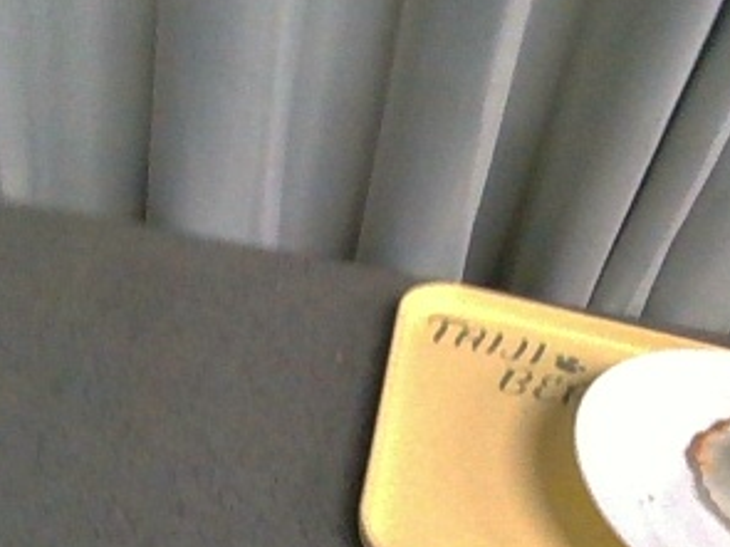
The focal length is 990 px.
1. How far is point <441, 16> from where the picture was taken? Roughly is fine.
The depth is 20 inches.
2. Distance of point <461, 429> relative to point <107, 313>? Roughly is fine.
Roughly 7 inches.
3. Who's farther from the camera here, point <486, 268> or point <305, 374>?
I think point <486, 268>.
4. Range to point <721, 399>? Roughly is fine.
The depth is 19 inches.
